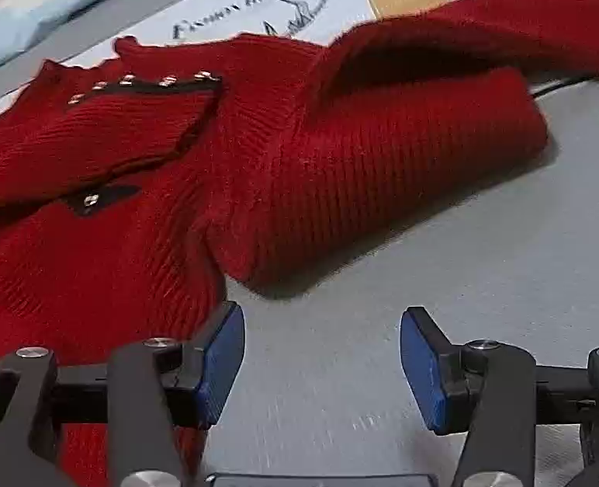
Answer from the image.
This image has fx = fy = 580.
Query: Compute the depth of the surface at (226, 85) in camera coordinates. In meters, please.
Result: 0.366 m
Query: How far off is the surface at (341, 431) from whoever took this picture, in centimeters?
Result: 25.8 cm
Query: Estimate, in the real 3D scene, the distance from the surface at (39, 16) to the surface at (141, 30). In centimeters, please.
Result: 24.1 cm
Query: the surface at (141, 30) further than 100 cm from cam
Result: no
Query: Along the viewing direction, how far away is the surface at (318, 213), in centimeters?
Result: 27.8 cm
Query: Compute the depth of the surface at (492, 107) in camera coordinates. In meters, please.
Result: 0.274 m
